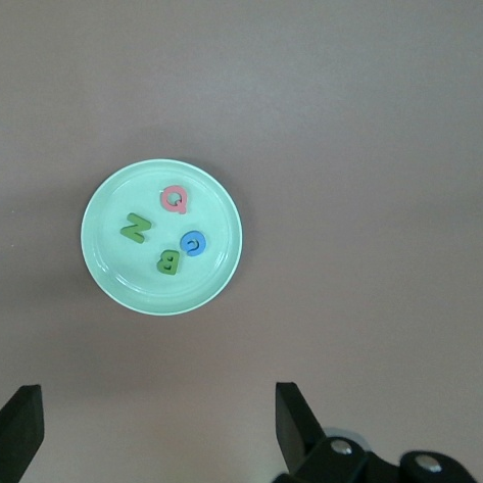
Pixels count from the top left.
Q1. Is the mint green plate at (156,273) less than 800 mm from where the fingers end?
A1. yes

